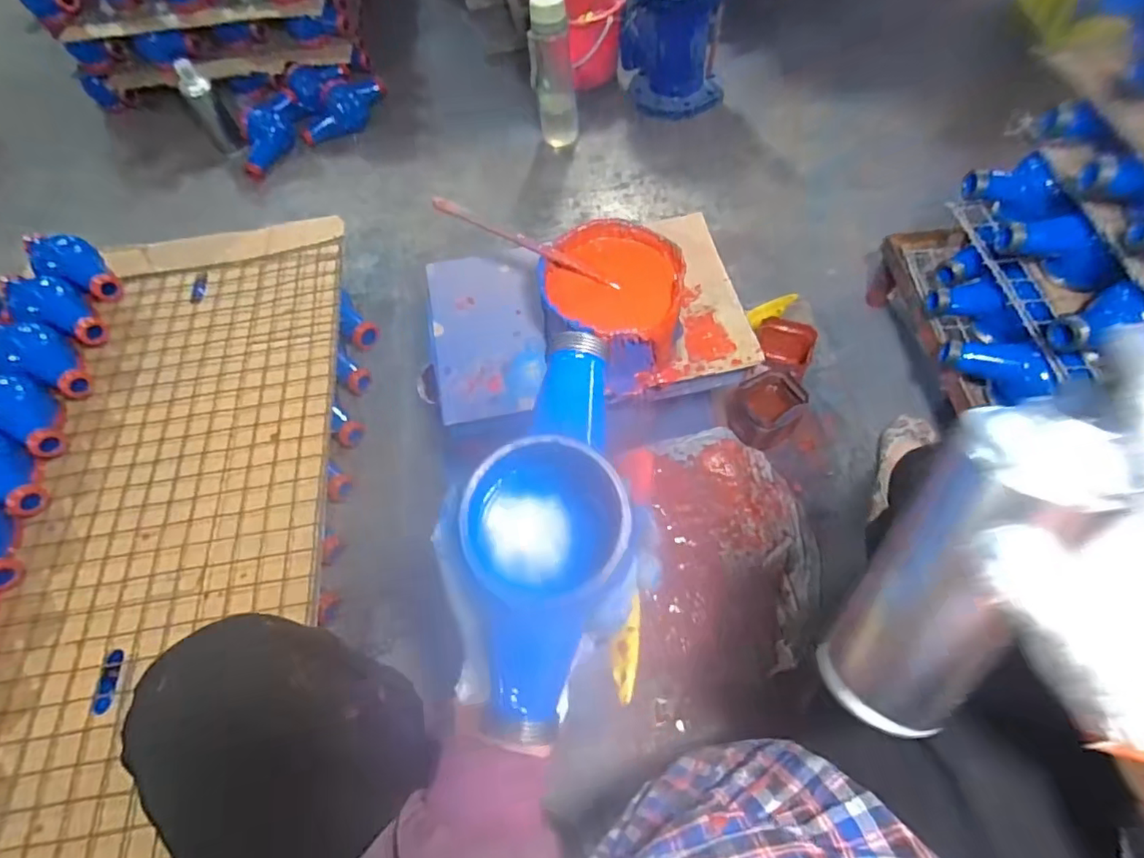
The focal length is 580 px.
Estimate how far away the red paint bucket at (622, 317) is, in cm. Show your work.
Endpoints: (614, 219), (614, 394)
Physical size ≈ 20.7 cm
Apparent size = 394 − 219 = 175 px
Distance = focal length × physical size ÷ apparent size = 580 × 20.7 ÷ 175 = 68.6 cm
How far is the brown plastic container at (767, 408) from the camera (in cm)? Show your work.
Endpoints: (735, 434), (798, 380)
Physical size ≈ 12.7 cm
Apparent size = √((798 − 735)² + (434 − 380)²) = 83 px
Distance = focal length × physical size ÷ apparent size = 580 × 12.7 ÷ 83 = 88.7 cm
